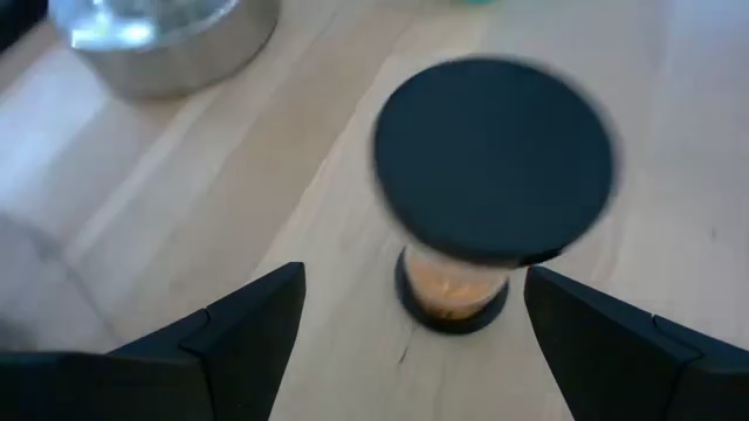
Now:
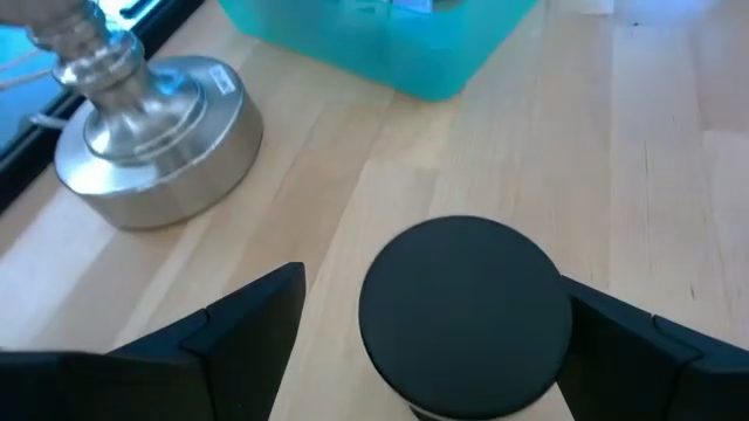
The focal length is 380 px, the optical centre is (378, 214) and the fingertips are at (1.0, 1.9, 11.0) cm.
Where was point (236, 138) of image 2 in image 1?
[252, 7]
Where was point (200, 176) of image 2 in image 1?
[205, 44]
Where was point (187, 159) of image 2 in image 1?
[191, 20]
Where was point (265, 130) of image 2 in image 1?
[283, 8]
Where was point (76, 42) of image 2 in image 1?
out of view
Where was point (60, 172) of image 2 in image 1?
[53, 18]
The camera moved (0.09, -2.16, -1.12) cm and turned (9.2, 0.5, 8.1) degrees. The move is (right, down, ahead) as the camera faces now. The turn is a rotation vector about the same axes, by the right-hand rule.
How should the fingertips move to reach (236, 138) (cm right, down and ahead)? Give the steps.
Same point in image 1: (252, 7)
Lens distortion: small
Corrected for the turn = (252, 7) rotated by (-9.2, -0.5, -8.1) degrees = (235, 98)
Shift in y = 98 − 138 = -40 px
Pixels from centre = 98 − 214 = -116 px
Depth = (focal length × move down − pixels from centre × move ahead) ÷ shift = (380 × (-2.16) − (-116) × (-1.12)) ÷ (-40) = (-820.8 − 129.92) ÷ (-40) = -950.72 ÷ (-40) = 23.8 cm
Right of the camera = (x − centre x) × depth ÷ focal length = (236 − 378) × 23.8 ÷ 380 = -8.9 cm
Down from the camera = (y − centre y) × depth ÷ focal length = (138 − 214) × 23.8 ÷ 380 = -4.8 cm
From the fingertips = (right, down, depth) − fingertips = (-8.9, -4.8, 23.8) − (1.0, 1.9, 11.0) = (-9.9, -6.7, 12.8) cm
Is that point where the fingertips would close? no
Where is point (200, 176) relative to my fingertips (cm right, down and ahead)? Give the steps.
Same point in image 1: (205, 44)
Lens distortion: small
Corrected for the turn = (205, 44) rotated by (-9.2, -0.5, -8.1) degrees = (193, 137)
Shift in y = 137 − 176 = -39 px
Pixels from centre = 137 − 214 = -77 px
Depth = (focal length × move down − pixels from centre × move ahead) ÷ shift = (380 × (-2.16) − (-77) × (-1.12)) ÷ (-39) = (-820.8 − 86.24) ÷ (-39) = -907.04 ÷ (-39) = 23.3 cm
Right of the camera = (x − centre x) × depth ÷ focal length = (200 − 378) × 23.3 ÷ 380 = -10.9 cm
Down from the camera = (y − centre y) × depth ÷ focal length = (176 − 214) × 23.3 ÷ 380 = -2.3 cm
From the fingertips = (right, down, depth) − fingertips = (-10.9, -2.3, 23.3) − (1.0, 1.9, 11.0) = (-11.9, -4.2, 12.3) cm
Is that point where the fingertips would close? no
